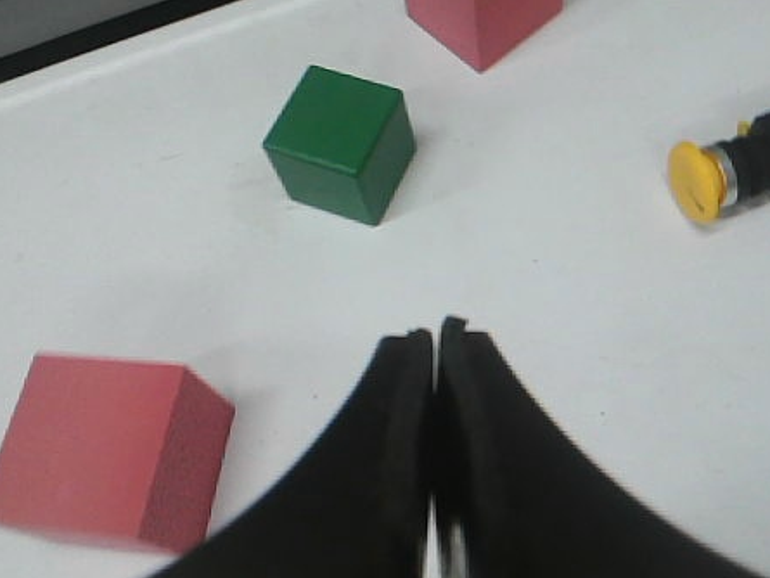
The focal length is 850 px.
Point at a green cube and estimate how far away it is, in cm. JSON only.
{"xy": [338, 146], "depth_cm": 36.3}
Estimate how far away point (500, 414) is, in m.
0.088
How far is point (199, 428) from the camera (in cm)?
32.8
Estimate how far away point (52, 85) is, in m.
0.459
